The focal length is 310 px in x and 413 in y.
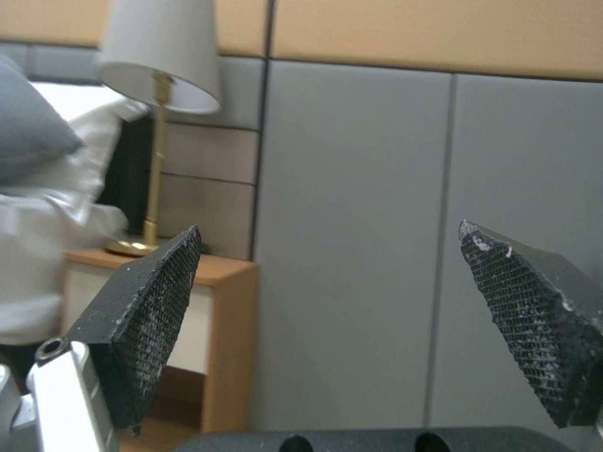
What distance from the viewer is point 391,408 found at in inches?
34.45

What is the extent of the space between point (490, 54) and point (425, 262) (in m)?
0.472

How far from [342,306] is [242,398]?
1.130 ft

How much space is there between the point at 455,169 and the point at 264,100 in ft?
1.907

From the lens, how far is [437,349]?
85.9 centimetres

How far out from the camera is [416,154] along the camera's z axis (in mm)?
871

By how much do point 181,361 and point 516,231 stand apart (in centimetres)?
88.6

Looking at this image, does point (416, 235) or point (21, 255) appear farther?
point (416, 235)

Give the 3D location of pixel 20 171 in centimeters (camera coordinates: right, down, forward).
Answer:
(-61.4, -8.8, 66.4)

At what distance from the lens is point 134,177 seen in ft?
3.148

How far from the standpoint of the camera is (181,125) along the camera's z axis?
986 mm

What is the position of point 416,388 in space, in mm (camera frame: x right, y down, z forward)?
(327, 350, 866)

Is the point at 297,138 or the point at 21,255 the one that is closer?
the point at 21,255

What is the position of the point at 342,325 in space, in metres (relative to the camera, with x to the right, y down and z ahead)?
(0.121, 0.222, 0.897)

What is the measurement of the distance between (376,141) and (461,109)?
0.244 meters

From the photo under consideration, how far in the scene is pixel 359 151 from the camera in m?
0.894

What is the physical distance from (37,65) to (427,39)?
1.284 metres

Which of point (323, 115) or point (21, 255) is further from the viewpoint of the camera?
point (323, 115)

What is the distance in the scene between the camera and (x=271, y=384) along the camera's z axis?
92.5cm

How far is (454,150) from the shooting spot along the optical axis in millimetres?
857

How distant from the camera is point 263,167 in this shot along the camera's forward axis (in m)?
0.937
